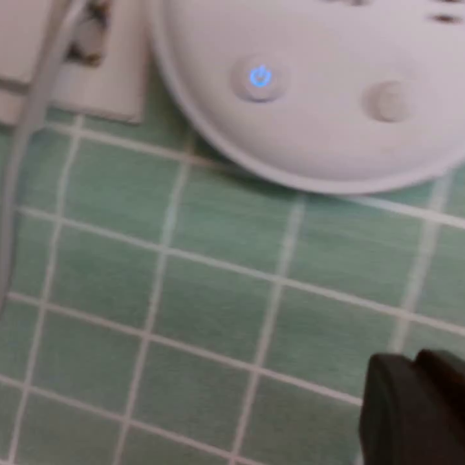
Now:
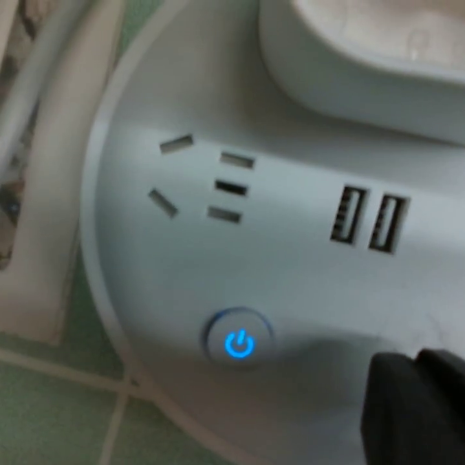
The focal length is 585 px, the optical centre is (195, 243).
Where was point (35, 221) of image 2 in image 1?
[121, 28]
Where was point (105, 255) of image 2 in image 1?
[168, 26]
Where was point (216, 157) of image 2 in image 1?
out of view
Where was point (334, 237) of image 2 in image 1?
out of view
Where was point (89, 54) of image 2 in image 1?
out of view
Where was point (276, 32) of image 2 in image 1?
out of view
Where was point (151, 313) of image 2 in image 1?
[200, 64]
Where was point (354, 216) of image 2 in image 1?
out of view
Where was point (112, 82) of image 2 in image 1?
out of view
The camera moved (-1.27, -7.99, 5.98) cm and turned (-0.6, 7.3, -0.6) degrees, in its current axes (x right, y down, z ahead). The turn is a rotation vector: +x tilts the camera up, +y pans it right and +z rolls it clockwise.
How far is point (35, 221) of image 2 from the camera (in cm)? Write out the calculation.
Match in image 1: (121, 28)
Lens distortion: small
Corrected for the turn = (121, 28) rotated by (0.6, -7.3, 0.6) degrees = (46, 14)
Disparity in y = 14 - 221 = -207 px
Pixels from centre = 14 - 243 = -229 px
Depth = (focal length × move down - pixels from centre × move ahead) / disparity = (585 × (-7.99) - (-229) × 5.98) / (-207) = (-4674.15 - (-1369.42)) / (-207) = -3304.73 / (-207) = 16.0 cm
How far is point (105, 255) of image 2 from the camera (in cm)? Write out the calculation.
Match in image 1: (168, 26)
Lens distortion: small
Corrected for the turn = (168, 26) rotated by (0.6, -7.3, 0.6) degrees = (95, 15)
Disparity in y = 15 - 255 = -240 px
Pixels from centre = 15 - 243 = -228 px
Depth = (focal length × move down - pixels from centre × move ahead) / disparity = (585 × (-7.99) - (-228) × 5.98) / (-240) = (-4674.15 - (-1363.44)) / (-240) = -3310.71 / (-240) = 13.8 cm
